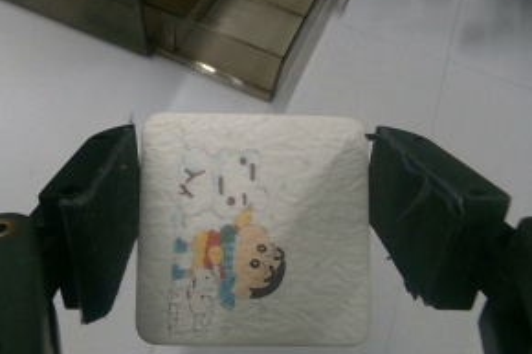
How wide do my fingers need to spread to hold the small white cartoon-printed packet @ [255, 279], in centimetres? 5.1 cm
